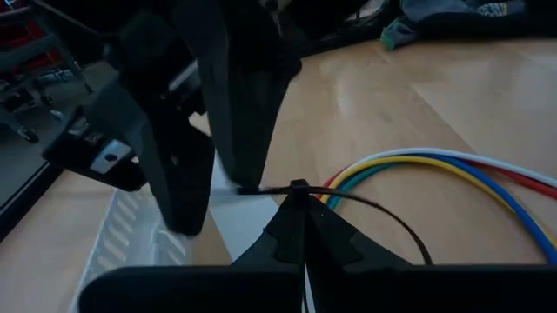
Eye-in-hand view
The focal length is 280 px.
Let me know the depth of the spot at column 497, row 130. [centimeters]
24.2cm
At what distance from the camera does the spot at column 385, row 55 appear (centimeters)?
41.4cm
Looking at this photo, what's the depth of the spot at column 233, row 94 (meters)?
0.099m
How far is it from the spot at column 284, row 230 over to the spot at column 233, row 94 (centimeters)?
5.2cm
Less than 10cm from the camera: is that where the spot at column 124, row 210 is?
No
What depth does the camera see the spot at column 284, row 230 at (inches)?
2.9in
